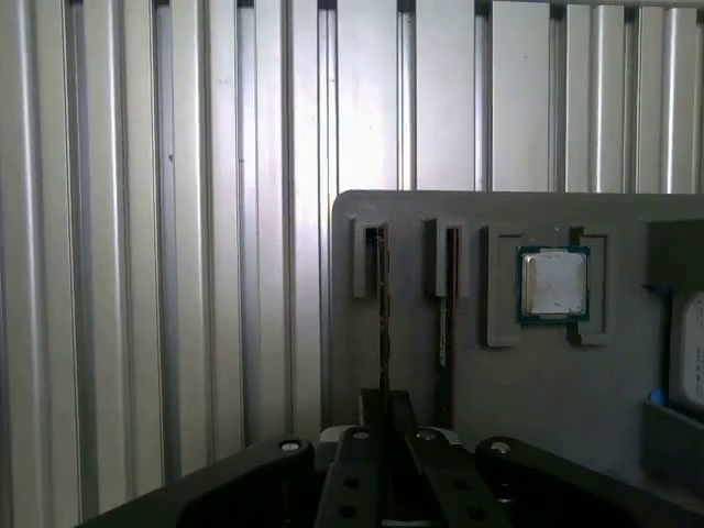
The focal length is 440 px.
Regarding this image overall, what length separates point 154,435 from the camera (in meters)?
0.213

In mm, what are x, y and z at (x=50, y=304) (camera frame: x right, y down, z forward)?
(-146, 17, 207)

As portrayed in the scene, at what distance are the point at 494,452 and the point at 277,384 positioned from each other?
0.135m

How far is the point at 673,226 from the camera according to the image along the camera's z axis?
200 millimetres

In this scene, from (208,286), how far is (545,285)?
16.0cm

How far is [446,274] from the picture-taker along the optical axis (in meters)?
0.199

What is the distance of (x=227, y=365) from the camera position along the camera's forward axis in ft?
0.702

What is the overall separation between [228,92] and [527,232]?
0.158 metres

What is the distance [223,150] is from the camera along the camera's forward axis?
8.22 inches

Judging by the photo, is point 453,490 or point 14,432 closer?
point 453,490

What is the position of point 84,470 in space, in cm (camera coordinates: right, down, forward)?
(-13.2, 9.9, 21.2)

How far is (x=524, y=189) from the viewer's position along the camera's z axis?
0.716 ft

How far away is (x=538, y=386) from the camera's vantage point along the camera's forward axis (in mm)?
216

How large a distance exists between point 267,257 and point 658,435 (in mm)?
209

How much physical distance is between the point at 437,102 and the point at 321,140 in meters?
0.060

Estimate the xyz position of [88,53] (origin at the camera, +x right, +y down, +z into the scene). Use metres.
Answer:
(-0.125, -0.102, 0.203)

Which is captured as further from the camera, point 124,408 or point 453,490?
point 124,408

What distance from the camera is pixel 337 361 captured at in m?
0.209

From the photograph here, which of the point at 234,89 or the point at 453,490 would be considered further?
the point at 234,89

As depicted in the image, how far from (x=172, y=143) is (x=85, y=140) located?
0.134ft

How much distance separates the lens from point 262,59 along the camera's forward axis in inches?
8.19
